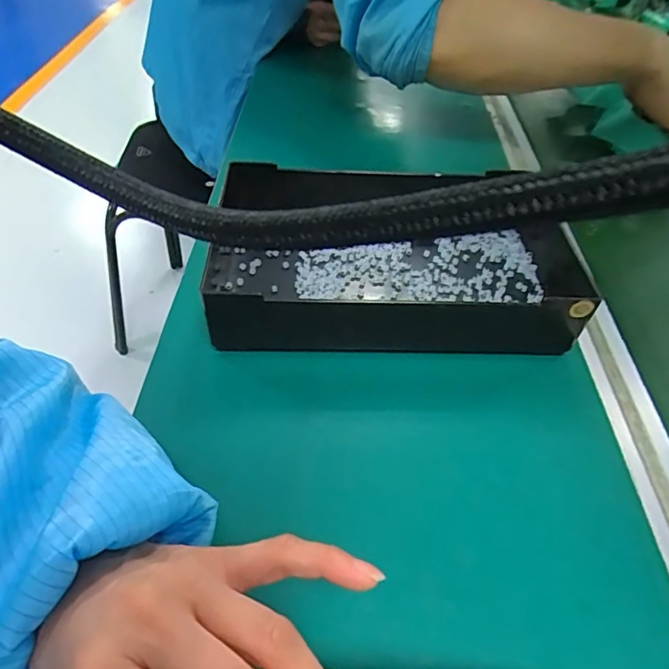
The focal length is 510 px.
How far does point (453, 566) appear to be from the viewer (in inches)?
10.17

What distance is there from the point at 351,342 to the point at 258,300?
0.244ft

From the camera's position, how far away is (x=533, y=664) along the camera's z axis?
221mm

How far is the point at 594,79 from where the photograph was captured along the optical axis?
1.577 feet

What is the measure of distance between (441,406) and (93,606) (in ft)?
0.732

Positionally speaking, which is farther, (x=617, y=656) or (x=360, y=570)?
(x=617, y=656)

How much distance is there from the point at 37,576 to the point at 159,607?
50mm

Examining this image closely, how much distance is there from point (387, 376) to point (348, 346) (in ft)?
0.112

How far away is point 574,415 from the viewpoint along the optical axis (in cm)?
32.6

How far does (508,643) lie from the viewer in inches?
9.05

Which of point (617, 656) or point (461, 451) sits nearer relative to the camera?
point (617, 656)

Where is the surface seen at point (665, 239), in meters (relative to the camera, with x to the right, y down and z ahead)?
(0.326, -0.093, 0.498)

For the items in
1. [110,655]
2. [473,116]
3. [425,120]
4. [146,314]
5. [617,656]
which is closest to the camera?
[110,655]

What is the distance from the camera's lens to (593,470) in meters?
0.301

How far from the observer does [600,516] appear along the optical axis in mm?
281

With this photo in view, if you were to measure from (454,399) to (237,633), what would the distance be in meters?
0.210

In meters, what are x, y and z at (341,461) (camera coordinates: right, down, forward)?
(0.004, 0.076, 0.300)

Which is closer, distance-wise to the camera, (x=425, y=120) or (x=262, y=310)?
(x=262, y=310)

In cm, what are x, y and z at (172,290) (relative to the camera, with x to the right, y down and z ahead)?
(-47.4, -13.1, 148.4)

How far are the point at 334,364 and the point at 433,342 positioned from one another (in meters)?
0.070

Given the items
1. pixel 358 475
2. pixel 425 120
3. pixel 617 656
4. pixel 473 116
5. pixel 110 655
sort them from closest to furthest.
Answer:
pixel 110 655, pixel 617 656, pixel 358 475, pixel 473 116, pixel 425 120

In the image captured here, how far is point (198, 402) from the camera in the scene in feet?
1.059

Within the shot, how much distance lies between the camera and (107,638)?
164 mm
